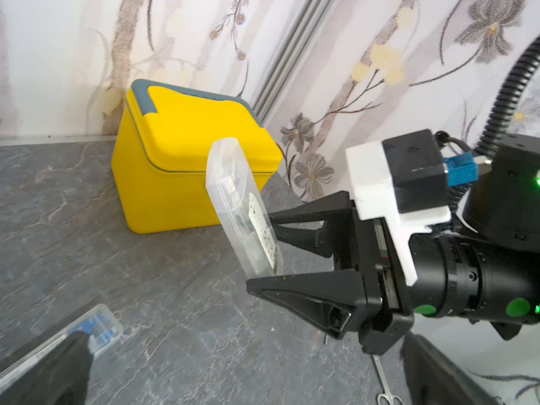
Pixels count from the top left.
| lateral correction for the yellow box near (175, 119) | Left. |
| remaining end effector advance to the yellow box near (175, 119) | 31.4 centimetres. |
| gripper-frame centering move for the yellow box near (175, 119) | Left by 8.9 centimetres, down by 3.3 centimetres. |
